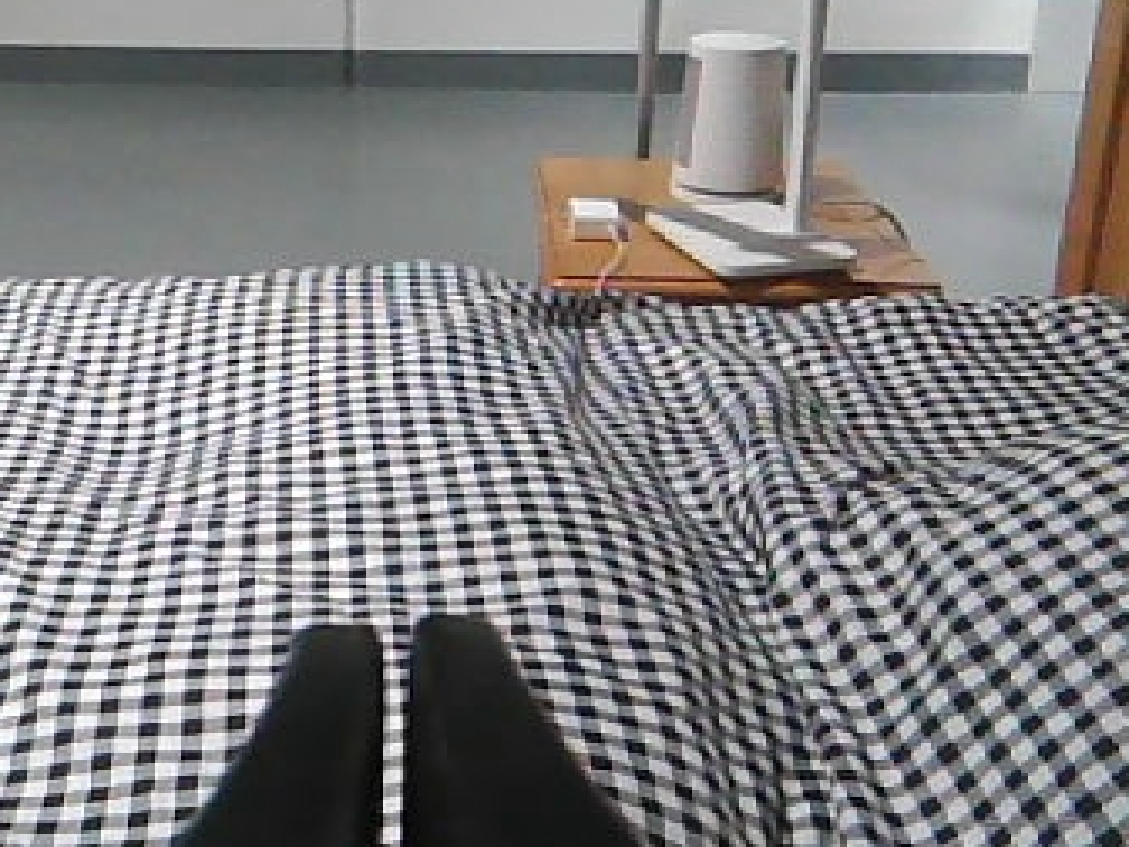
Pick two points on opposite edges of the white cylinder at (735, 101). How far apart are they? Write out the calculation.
Actual size ~ 18.3 cm
Opposite edges: (729, 196), (740, 36)
Size in pixels = sqrt((740 - 729)**2 + (196 - 36)**2) = 160 px
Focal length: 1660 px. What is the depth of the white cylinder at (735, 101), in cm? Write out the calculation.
Depth = focal length * actual size / size in pixels = 1660 * 18.3 / 160 = 189.9 cm
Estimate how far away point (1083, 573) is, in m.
0.85
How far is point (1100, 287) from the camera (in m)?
1.54
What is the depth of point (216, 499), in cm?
105.2
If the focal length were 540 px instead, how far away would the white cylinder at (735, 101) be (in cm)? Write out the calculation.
Depth = focal length * actual size / size in pixels = 540 * 18.3 / 160 = 61.8 cm
